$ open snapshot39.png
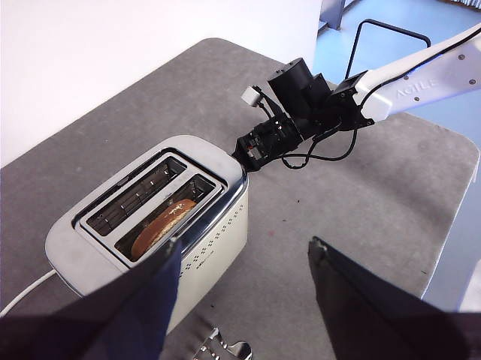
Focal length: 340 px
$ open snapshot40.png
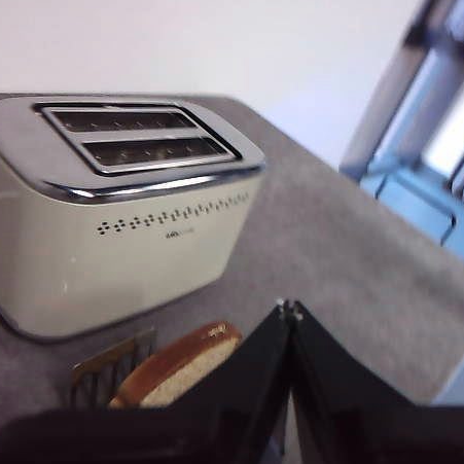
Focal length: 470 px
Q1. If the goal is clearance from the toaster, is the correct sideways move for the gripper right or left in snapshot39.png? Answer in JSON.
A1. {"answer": "right"}

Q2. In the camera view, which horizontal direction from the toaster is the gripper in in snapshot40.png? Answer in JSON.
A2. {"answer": "right"}

